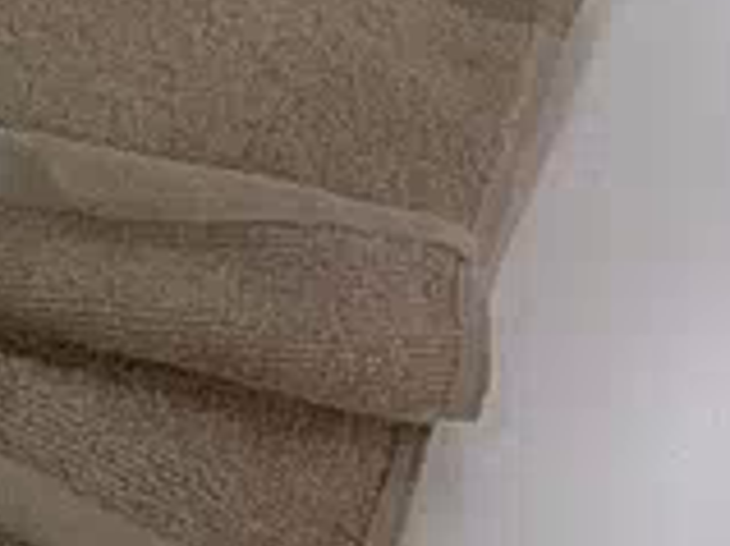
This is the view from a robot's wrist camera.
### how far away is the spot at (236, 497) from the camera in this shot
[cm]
22.6 centimetres

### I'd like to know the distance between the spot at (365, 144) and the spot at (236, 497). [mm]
101 millimetres

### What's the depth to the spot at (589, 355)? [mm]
293 millimetres

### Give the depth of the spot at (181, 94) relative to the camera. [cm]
25.8 centimetres

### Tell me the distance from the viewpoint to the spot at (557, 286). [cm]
29.9 centimetres

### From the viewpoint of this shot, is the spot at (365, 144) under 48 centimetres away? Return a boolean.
true

